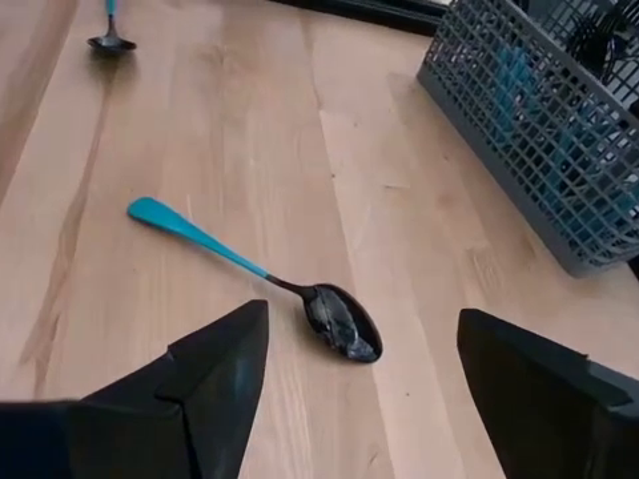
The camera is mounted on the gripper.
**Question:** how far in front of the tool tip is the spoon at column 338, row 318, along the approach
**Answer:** ~14.8 centimeters

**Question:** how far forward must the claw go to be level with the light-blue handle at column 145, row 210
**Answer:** ~18.8 centimeters

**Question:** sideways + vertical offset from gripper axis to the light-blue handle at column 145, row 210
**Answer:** Left: 13.6 centimeters / down: 2.8 centimeters

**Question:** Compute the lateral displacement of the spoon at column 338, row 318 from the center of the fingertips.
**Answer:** Left: 0.4 centimeters

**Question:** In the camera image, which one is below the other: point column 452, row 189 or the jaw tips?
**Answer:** The jaw tips

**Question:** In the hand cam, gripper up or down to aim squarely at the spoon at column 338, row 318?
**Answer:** Down

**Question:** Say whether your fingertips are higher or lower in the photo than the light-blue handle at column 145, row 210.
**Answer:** Lower

